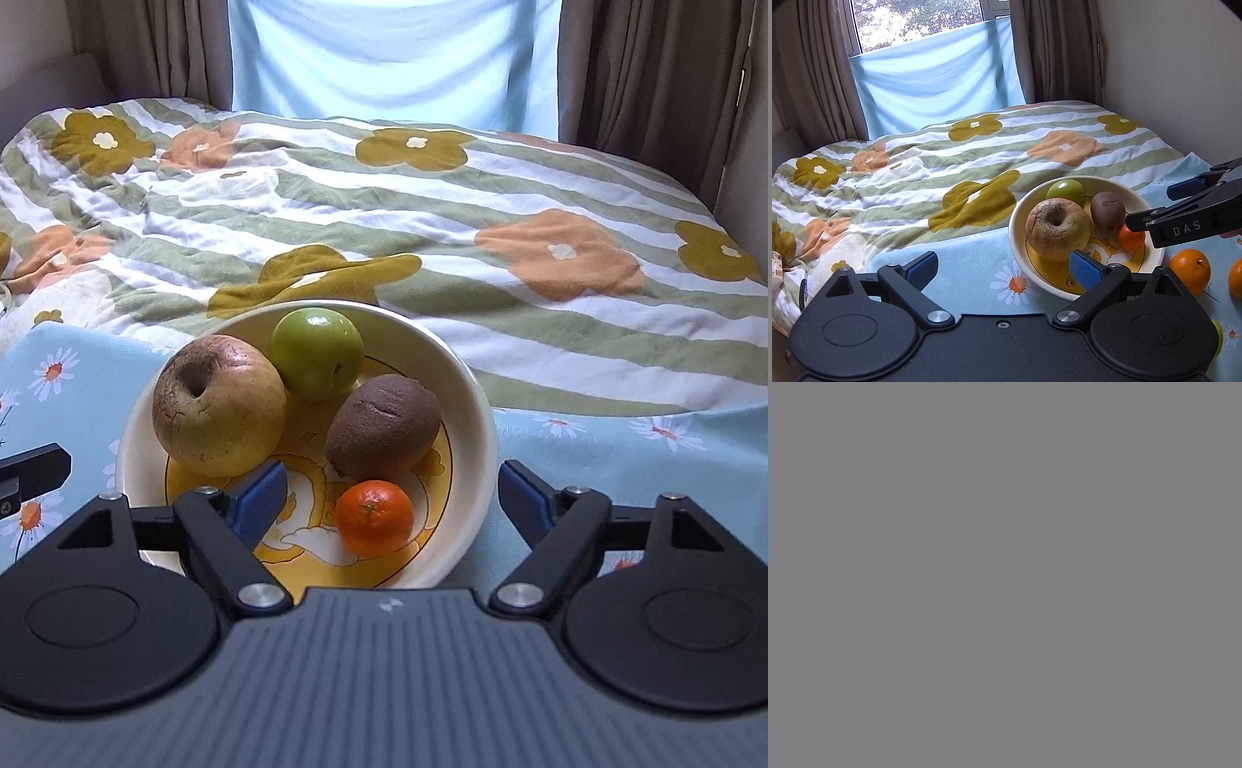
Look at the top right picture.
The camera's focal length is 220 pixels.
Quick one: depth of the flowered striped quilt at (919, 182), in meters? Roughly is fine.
0.78 m
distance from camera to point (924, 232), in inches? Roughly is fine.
23 in
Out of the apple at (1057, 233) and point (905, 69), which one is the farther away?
point (905, 69)
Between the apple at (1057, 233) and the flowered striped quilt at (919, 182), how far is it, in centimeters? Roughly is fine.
68 cm
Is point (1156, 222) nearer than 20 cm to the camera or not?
yes
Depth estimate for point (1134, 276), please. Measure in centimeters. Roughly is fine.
9 cm
